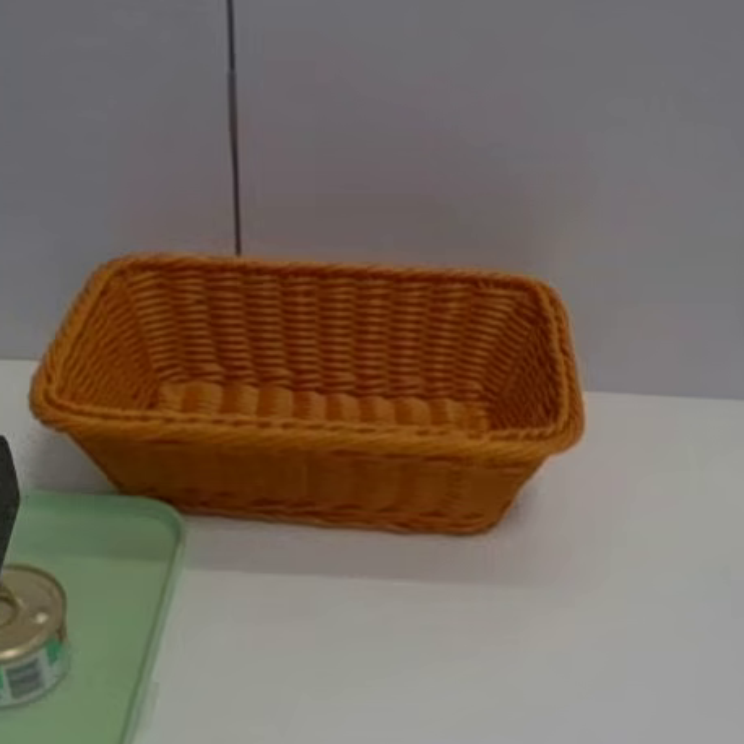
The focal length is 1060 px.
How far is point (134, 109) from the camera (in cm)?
62.9
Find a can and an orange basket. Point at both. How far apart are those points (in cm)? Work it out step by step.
Can: pixel (23, 657), depth: about 47.8 cm
Orange basket: pixel (275, 392), depth: about 70.3 cm
Gap across the image: about 17.9 cm
Depth gap = 70.3 - 47.8 = 22.5 cm
Distance = sqrt(gap across the image^2 + depth gap^2) = sqrt(17.9^2 + 22.5^2) = 28.8 cm
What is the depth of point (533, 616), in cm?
54.9
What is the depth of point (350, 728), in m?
0.489
